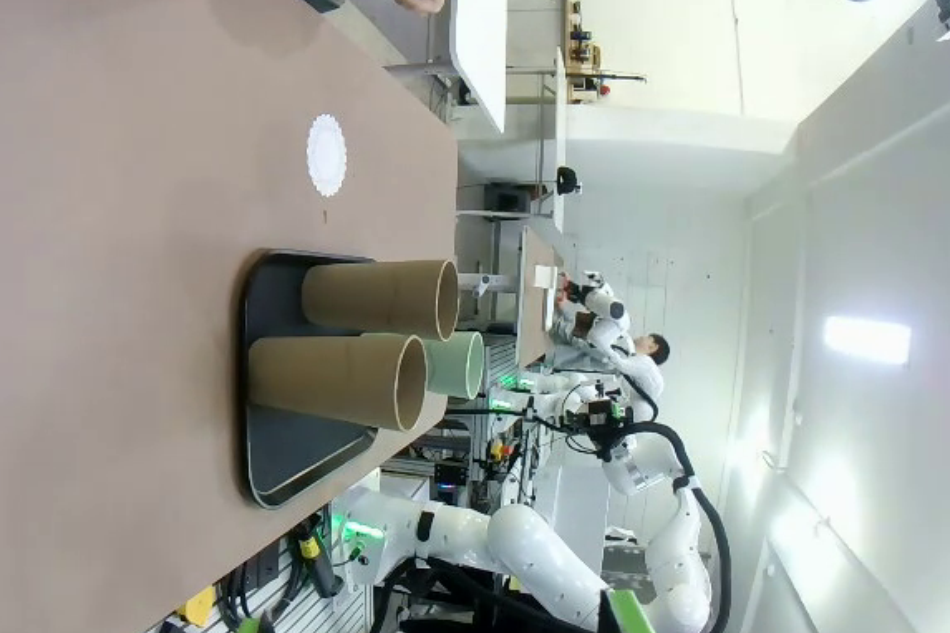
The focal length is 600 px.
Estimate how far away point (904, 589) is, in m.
2.14
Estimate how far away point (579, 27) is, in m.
4.11
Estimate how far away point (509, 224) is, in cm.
523.1
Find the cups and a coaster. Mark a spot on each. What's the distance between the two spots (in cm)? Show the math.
Cups: pixel (380, 299), depth ~ 59.7 cm
Coaster: pixel (329, 154), depth ~ 65.5 cm
Offset in the image plane ~ 19.7 cm
Depth offset = 65.5 - 59.7 = 5.8 cm
Straight-line distance = sqrt(offset in the image plane**2 + depth offset**2) = sqrt(19.7**2 + 5.8**2) = 20.5 cm
